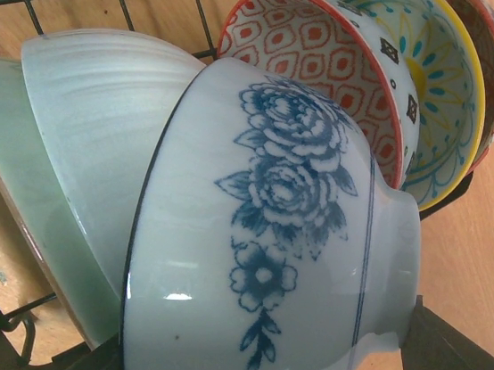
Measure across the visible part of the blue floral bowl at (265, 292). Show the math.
Real size ~ 6.8 cm
Edge pixels: (133, 233), (418, 246)
Apparent size = sqrt((418 - 133)**2 + (246 - 233)**2) = 285 px
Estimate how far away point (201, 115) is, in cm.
8.0
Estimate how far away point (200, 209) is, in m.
0.071
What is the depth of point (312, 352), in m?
0.076
